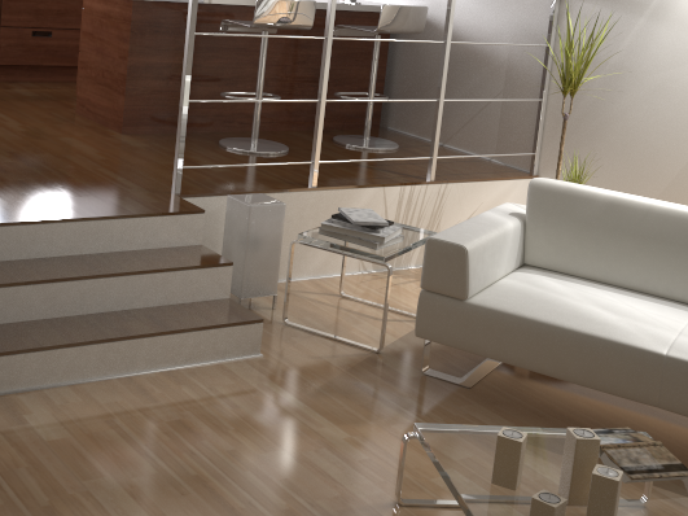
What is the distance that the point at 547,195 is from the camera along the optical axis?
4777mm

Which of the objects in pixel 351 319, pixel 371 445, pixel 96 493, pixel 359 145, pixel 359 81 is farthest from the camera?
pixel 359 81

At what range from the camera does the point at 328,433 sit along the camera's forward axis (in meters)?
3.98

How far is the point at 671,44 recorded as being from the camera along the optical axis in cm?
564

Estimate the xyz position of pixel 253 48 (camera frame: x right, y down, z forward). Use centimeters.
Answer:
(-52, -121, 652)

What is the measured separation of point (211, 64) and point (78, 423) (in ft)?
10.1

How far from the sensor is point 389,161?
629 centimetres

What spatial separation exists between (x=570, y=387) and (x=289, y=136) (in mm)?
2596

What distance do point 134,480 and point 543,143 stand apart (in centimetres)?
358

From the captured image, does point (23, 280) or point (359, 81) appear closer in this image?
point (23, 280)

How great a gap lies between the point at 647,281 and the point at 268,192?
170cm

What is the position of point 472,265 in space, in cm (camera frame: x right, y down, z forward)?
(47, 2, 430)

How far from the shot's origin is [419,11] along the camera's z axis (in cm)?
642

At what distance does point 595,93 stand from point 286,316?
2192 mm

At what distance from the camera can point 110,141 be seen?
233 inches

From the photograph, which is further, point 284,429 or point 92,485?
point 284,429

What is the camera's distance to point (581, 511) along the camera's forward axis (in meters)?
3.15

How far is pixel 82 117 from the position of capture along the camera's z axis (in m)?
6.51

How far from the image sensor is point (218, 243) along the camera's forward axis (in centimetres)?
520

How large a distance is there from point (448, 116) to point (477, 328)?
9.26 feet

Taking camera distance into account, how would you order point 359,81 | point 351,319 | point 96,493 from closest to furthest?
1. point 96,493
2. point 351,319
3. point 359,81

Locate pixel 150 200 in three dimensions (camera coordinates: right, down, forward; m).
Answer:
(-0.83, -0.24, 4.85)

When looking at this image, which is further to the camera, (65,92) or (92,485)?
(65,92)
